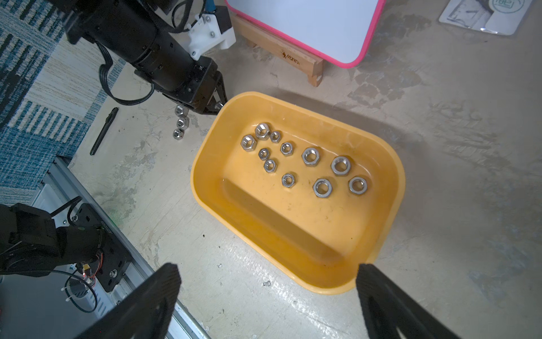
depth to pixel x=469, y=41 (meters) = 0.25
pixel x=489, y=87 depth from viewpoint (meters) = 0.23
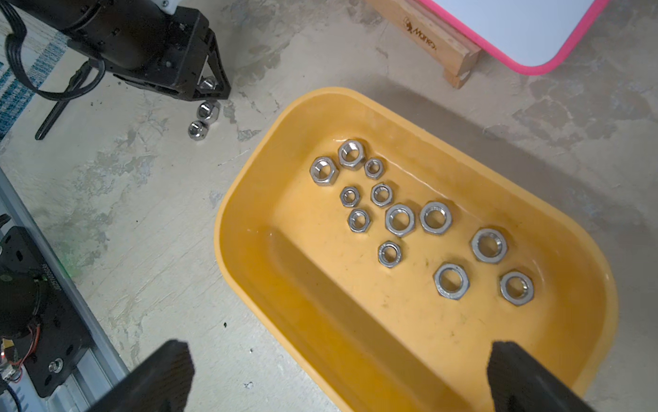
depth to pixel x=638, y=242 (meters) = 0.22
pixel x=261, y=109 depth from viewpoint (meters) = 0.35
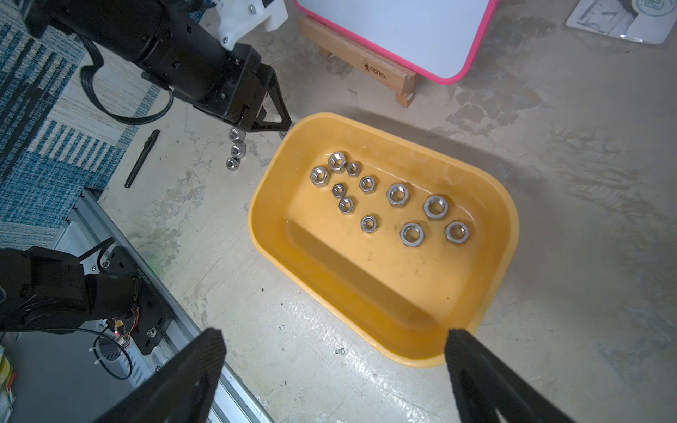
depth to pixel x=376, y=173 (meters) = 0.30
pixel x=341, y=64 depth from viewpoint (meters) = 0.37
